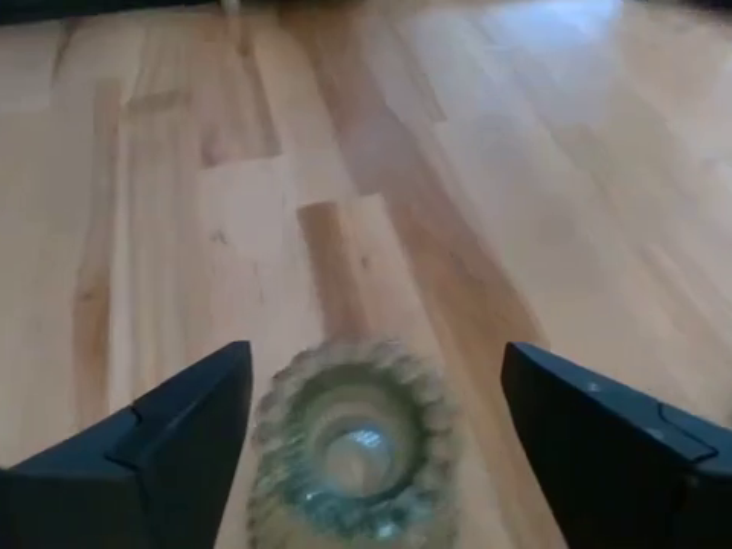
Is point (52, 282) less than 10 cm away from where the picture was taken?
No.
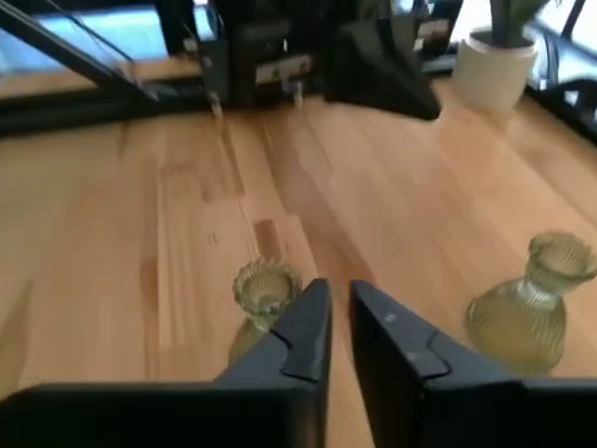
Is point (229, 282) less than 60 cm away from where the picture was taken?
Yes.
